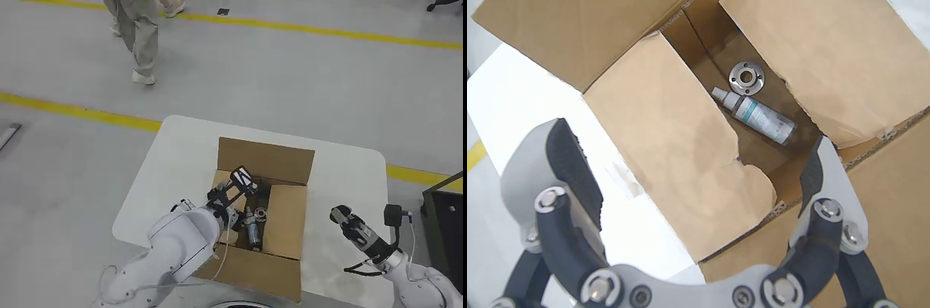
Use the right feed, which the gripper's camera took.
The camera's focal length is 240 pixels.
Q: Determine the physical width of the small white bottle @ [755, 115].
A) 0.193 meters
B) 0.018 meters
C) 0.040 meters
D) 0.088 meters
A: C
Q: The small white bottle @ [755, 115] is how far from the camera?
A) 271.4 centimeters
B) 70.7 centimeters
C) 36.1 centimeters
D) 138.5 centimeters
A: C
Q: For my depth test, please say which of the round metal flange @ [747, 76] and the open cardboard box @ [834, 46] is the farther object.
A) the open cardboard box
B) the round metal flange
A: B
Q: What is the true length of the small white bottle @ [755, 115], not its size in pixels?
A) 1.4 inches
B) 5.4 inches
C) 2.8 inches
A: B
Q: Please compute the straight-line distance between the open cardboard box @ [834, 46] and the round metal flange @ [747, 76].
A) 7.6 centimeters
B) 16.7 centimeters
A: B
